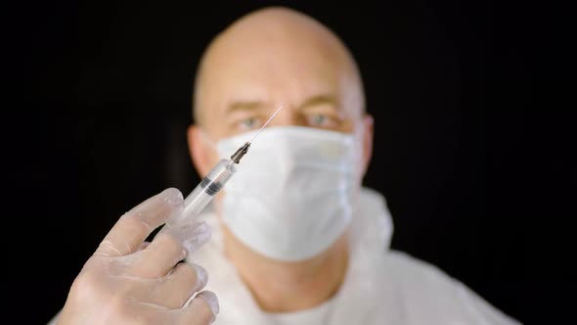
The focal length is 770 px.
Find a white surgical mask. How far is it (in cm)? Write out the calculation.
Location: (291, 190)
Opposite edges: (236, 236), (357, 135)
Span in the image = sqrt((357 - 236)**2 + (236 - 135)**2) = 158 px
True span ~ 13.5 cm
Distance = focal length * true span / span in the image = 770 * 13.5 / 158 = 65.8 cm
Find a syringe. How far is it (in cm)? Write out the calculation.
Location: (213, 182)
Opposite edges: (174, 225), (282, 106)
Span in the image = sqrt((282 - 174)**2 + (225 - 106)**2) = 161 px
True span ~ 11.3 cm
Distance = focal length * true span / span in the image = 770 * 11.3 / 161 = 54.0 cm
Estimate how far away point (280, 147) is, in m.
0.65
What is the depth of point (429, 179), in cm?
87.0
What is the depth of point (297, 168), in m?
0.65
